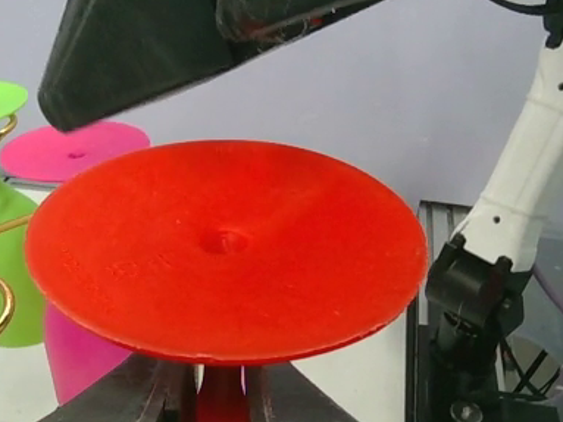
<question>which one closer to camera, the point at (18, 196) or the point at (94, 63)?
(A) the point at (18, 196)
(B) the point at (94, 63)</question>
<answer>B</answer>
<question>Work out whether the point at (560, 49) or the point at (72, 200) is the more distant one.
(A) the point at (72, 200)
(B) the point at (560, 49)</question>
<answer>B</answer>
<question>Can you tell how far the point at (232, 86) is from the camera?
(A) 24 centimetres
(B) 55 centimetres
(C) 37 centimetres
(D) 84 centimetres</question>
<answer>D</answer>
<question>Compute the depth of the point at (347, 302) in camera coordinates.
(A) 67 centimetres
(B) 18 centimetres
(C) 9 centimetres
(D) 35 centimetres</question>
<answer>C</answer>
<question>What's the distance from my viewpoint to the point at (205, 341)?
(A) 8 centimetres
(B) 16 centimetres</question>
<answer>A</answer>
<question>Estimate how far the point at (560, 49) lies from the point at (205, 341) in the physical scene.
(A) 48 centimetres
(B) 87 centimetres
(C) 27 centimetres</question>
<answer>A</answer>
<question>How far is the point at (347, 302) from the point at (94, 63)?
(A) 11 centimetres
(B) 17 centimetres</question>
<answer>A</answer>
